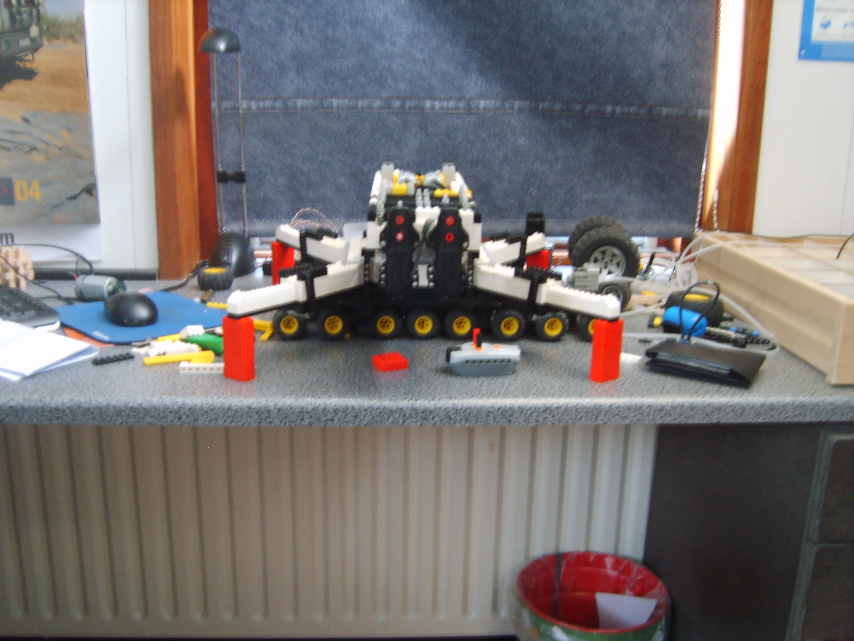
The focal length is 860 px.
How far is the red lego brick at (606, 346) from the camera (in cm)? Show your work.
Edges: (607, 320), (602, 382)
Actual span ~ 7.1 cm
Span in the image = sqrt((607 - 602)**2 + (382 - 320)**2) = 62 px
Distance from the camera = focal length * actual span / span in the image = 860 * 7.1 / 62 = 98.5 cm
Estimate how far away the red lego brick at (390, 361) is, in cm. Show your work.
Edges: (372, 364), (407, 359)
Actual span ~ 4.2 cm
Span in the image = sqrt((407 - 372)**2 + (364 - 359)**2) = 35 px
Distance from the camera = focal length * actual span / span in the image = 860 * 4.2 / 35 = 103.2 cm
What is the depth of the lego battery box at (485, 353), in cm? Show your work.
Edges: (446, 351), (521, 351)
Actual span ~ 8.5 cm
Span in the image = 521 - 446 = 75 px
Distance from the camera = focal length * actual span / span in the image = 860 * 8.5 / 75 = 97.5 cm
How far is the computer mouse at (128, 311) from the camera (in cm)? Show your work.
Edges: (105, 309), (157, 309)
Actual span ~ 7.0 cm
Span in the image = 157 - 105 = 52 px
Distance from the camera = focal length * actual span / span in the image = 860 * 7.0 / 52 = 115.8 cm
